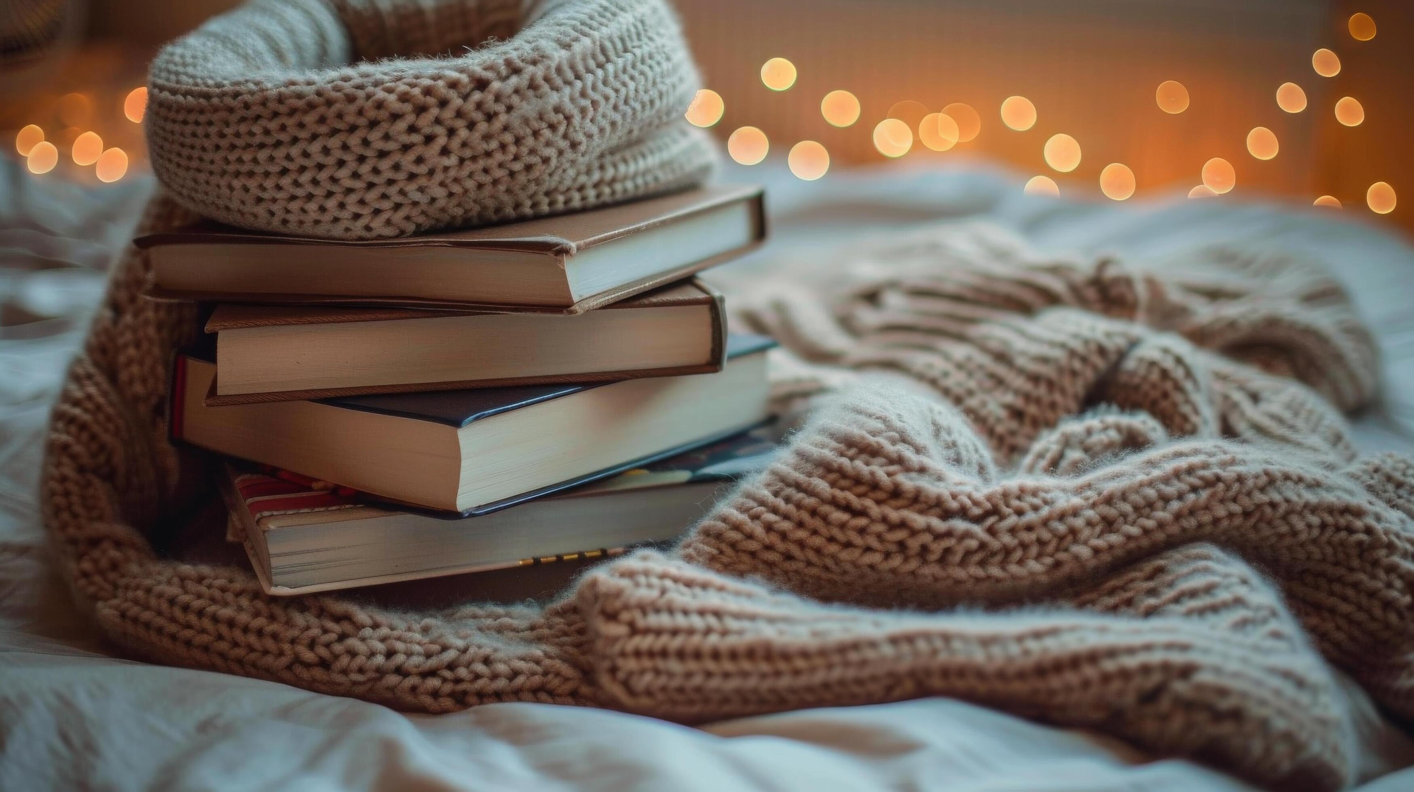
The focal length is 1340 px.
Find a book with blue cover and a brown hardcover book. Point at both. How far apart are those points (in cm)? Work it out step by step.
Book with blue cover: pixel (481, 432), depth ≈ 47.7 cm
Brown hardcover book: pixel (470, 258), depth ≈ 49.3 cm
Difference across the image ≈ 6.4 cm
Depth difference = 49.3 - 47.7 = 1.6 cm
Total distance = √(difference across the image² + depth difference²) = √(6.4² + 1.6²) = 6.6 cm
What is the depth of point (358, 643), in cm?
46.5
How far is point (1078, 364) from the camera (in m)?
0.595
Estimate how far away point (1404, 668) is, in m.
0.462
